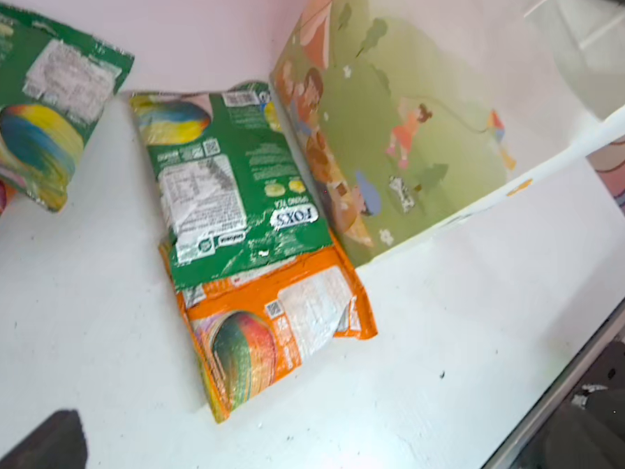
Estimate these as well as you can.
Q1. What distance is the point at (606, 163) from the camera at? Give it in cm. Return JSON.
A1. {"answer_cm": 68.6}

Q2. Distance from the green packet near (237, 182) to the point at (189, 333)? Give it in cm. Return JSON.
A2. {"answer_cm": 11.8}

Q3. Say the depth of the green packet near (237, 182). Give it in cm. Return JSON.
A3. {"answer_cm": 38.8}

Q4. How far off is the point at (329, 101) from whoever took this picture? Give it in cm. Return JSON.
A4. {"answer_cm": 38.2}

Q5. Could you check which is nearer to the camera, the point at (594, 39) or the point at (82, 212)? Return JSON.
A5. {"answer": "point at (594, 39)"}

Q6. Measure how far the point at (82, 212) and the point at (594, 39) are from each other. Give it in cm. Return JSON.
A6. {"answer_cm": 40.4}

